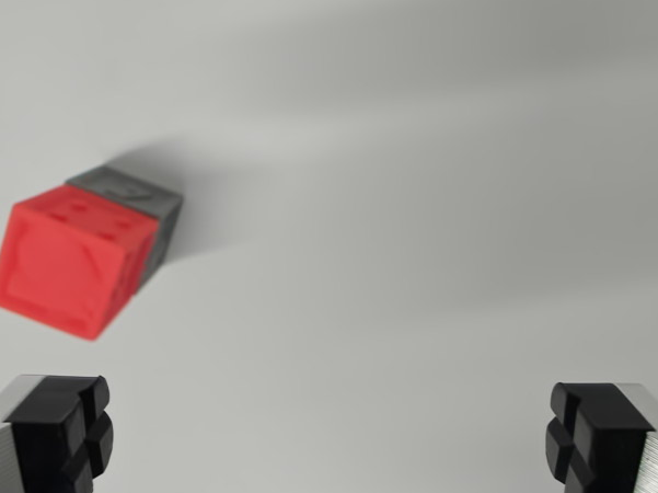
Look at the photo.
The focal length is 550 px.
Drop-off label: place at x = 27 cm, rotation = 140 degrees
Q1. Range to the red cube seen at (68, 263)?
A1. Depth: 10.7 inches.

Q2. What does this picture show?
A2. A red cube and a grey cube sit together on a plain pale grey surface, with the black-tipped jaws of an open gripper at the bottom corners.

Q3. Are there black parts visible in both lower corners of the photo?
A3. Yes, there are black parts in both lower corners.

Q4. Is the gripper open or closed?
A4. It is open.

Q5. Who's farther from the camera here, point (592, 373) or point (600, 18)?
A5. I think point (592, 373).

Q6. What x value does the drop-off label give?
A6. 27 cm

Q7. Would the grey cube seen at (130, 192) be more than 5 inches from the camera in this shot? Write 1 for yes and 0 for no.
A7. 1

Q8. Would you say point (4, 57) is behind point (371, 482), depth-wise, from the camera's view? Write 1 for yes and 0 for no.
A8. 0

